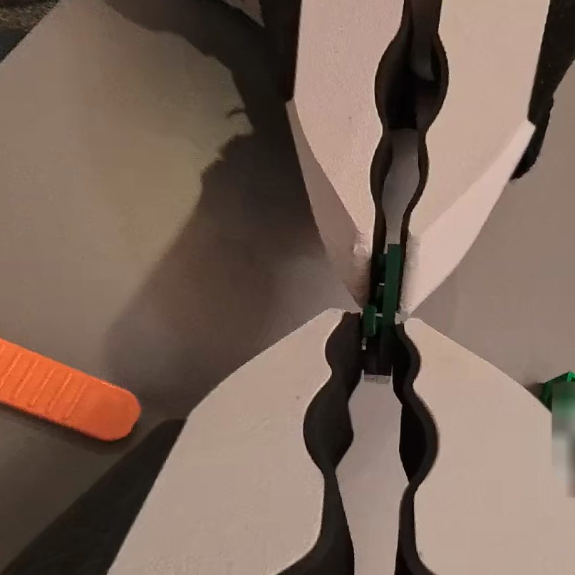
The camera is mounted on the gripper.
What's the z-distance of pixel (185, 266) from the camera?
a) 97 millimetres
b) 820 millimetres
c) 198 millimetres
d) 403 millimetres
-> c)
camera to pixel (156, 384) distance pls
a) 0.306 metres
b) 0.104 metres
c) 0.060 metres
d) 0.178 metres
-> d)
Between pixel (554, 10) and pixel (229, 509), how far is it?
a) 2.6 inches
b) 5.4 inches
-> b)
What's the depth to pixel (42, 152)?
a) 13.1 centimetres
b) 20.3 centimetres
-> b)
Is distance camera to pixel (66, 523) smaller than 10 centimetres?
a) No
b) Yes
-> b)
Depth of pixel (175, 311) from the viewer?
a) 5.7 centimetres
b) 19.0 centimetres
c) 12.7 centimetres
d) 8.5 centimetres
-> b)
